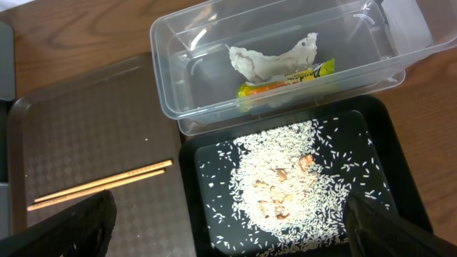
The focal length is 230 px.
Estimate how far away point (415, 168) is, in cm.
30.3
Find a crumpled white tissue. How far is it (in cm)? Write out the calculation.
Position in the image: (271, 58)
Endpoints: (233, 67), (316, 53)
Apparent size = √((316 - 233)² + (67 - 53)²) = 84 px
True size ≈ 11.9 cm
Distance from the camera = focal length × true size / apparent size = 230 × 11.9 / 84 = 32.6 cm
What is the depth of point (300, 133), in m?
0.33
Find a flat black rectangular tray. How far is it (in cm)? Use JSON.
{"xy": [389, 215], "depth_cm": 7.2}
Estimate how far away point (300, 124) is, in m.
0.33
